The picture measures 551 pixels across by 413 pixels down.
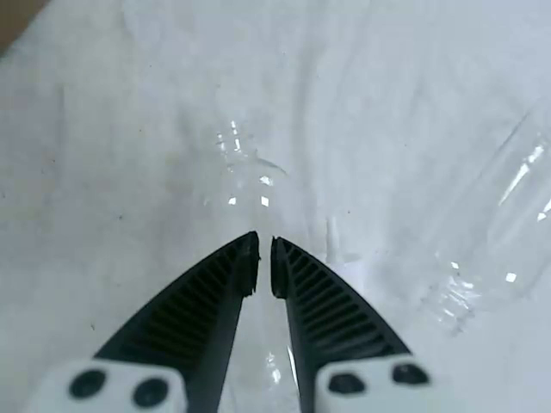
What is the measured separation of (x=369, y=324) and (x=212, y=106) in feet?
0.363

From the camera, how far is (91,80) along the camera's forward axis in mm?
158

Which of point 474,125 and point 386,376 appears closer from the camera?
point 386,376

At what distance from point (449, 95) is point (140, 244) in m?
0.154

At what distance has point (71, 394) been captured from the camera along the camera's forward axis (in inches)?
2.85

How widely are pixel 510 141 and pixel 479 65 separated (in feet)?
0.127

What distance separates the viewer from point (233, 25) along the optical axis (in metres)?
0.166

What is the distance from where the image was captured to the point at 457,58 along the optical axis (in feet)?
0.598

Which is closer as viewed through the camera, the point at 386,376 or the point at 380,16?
the point at 386,376

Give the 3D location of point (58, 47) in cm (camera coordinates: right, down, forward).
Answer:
(-8.5, -6.1, 15.5)

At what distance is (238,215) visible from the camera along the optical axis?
17.0cm

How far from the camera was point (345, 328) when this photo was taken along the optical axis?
0.094 m

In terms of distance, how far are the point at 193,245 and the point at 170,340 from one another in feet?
0.261

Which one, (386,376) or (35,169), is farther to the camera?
(35,169)

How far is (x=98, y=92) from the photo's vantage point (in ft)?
0.519

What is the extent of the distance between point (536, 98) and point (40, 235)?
9.12 inches

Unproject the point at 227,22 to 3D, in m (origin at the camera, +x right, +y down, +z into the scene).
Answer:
(-0.018, -0.075, 0.165)

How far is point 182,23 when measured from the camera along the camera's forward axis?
0.531 feet

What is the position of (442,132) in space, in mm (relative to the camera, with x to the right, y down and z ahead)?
(79, -32, 180)

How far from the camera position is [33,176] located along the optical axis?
15.6 centimetres

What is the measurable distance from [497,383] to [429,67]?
15.4 centimetres
